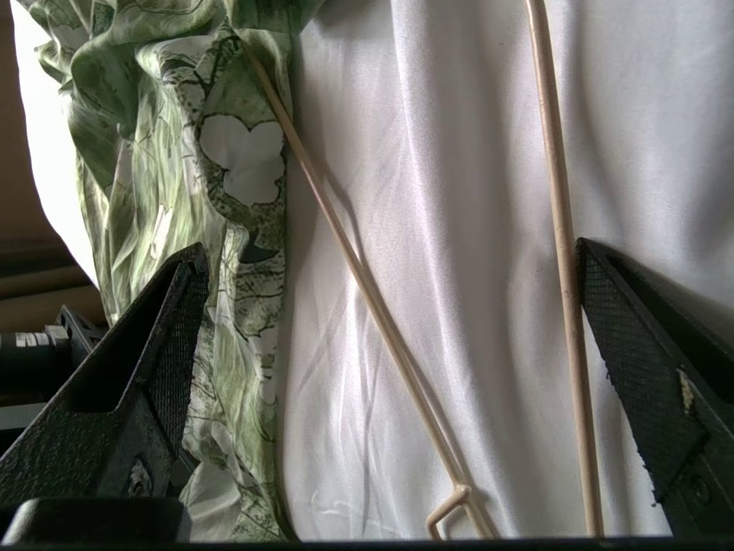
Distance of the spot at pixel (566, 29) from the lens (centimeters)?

11.0

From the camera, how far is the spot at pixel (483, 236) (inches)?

5.3

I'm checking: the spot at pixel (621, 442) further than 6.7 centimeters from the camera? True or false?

true

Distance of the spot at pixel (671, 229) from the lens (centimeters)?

10.0

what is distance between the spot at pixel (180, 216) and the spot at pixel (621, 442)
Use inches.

10.4

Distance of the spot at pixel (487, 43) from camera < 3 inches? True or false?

false

